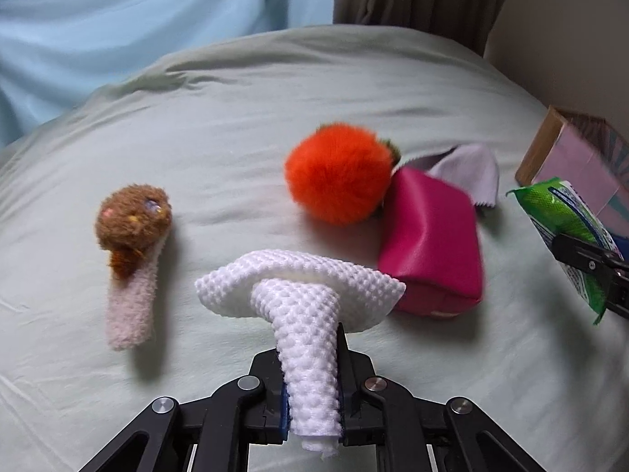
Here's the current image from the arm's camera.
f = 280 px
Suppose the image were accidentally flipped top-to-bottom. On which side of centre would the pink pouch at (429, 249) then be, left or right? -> right
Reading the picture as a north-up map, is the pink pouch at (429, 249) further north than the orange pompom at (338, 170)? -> no
